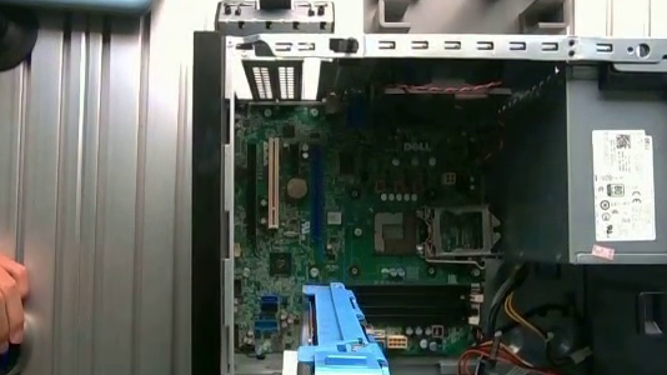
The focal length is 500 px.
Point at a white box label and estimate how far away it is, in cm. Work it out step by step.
Location: (622, 151)
Edge pixels: (622, 130), (625, 240)
Apparent span = √((625 - 622)² + (240 - 130)²) = 110 px
Real span ≈ 7.7 cm
Distance from the camera = focal length × real span / apparent span = 500 × 7.7 / 110 = 35.0 cm
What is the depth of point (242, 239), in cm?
47.8
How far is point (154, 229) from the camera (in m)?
0.494
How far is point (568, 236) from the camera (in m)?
0.341
